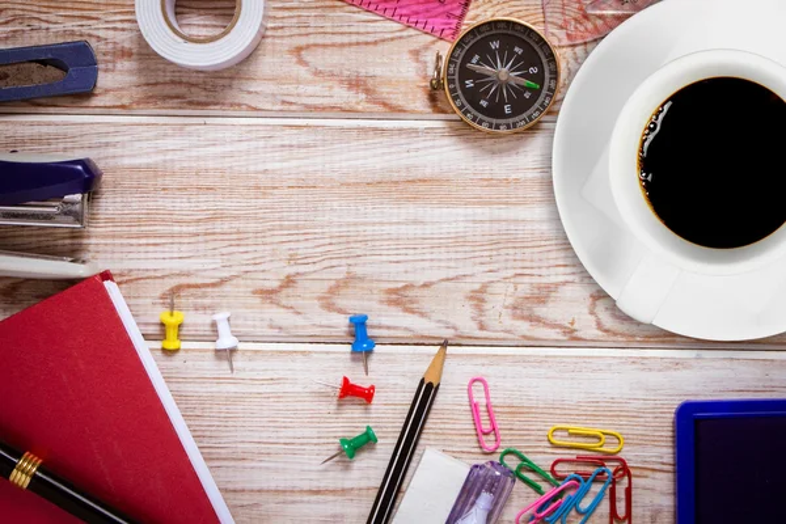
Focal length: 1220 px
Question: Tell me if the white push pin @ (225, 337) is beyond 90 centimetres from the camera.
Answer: no

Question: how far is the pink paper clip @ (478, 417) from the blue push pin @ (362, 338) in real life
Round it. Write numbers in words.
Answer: five centimetres

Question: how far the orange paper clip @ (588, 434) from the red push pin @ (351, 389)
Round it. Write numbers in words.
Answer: nine centimetres

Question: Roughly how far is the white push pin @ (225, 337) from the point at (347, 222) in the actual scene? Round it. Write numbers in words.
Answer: six centimetres

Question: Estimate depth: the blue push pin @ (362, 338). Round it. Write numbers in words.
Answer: forty-six centimetres

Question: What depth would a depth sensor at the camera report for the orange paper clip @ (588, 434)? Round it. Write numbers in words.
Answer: forty-seven centimetres

